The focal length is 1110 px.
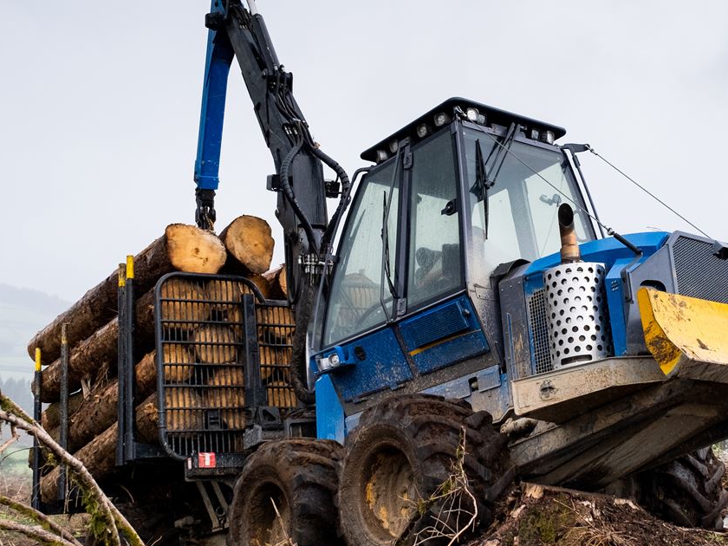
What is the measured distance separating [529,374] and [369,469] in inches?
54.6

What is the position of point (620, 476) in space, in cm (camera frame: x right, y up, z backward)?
(164, -131, -700)

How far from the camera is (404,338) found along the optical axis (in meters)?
7.34

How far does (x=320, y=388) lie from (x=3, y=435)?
4.00 m

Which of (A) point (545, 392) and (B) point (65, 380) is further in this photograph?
(B) point (65, 380)

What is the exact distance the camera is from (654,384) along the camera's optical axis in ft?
19.1

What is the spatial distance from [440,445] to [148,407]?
3.76 meters

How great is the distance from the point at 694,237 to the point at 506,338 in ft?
4.10

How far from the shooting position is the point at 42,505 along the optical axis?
36.2ft

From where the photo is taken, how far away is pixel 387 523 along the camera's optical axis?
23.1ft

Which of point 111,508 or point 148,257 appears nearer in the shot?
point 111,508

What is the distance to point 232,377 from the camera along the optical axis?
9634 mm

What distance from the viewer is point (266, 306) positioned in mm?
9869

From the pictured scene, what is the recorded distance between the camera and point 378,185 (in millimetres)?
7851

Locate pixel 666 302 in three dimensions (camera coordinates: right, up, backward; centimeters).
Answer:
(160, -16, -573)

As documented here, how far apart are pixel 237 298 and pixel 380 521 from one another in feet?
10.8

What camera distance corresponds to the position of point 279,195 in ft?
31.3

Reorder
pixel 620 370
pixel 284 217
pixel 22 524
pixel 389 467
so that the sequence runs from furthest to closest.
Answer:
1. pixel 284 217
2. pixel 389 467
3. pixel 620 370
4. pixel 22 524

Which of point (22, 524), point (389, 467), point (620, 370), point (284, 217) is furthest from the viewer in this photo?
point (284, 217)

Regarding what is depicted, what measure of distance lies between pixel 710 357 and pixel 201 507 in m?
5.93

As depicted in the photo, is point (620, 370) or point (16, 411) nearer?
point (16, 411)

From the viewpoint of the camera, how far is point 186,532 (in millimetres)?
10403

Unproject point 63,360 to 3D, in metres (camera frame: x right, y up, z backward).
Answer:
(-2.82, -0.83, -10.84)
